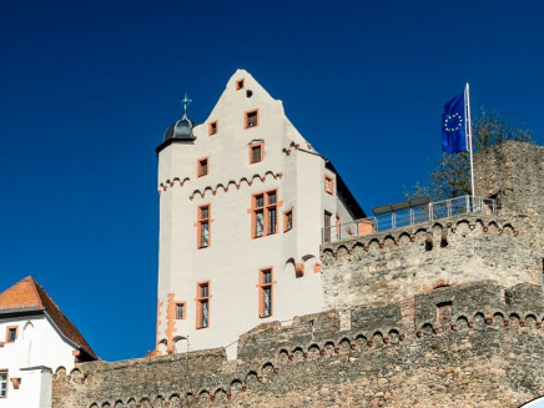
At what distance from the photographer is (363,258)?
44717mm

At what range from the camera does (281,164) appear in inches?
1907

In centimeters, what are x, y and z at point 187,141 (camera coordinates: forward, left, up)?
(5128, 387, 287)

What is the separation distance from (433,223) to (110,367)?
1417 cm

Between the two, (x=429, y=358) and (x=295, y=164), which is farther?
(x=295, y=164)

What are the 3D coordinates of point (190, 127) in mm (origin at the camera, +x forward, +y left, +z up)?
(52191, 3822, 3556)

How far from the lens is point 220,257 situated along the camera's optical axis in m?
48.0

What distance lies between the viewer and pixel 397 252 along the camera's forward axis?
44.2 m

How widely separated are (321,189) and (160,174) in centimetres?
843

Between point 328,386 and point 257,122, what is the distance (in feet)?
47.4

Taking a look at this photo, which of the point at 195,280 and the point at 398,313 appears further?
the point at 195,280

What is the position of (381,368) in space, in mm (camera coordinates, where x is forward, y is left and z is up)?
(39403, -3845, -5807)

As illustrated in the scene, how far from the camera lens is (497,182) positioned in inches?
1762

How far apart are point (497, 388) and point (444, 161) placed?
22.2 m

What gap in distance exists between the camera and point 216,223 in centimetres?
4882

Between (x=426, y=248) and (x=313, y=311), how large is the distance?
200 inches

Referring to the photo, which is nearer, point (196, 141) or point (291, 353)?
point (291, 353)

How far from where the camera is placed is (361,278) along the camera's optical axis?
44426 millimetres

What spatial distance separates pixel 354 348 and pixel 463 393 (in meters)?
4.46

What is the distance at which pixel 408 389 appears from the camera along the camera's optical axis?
38552 mm

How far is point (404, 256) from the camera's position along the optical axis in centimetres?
4397
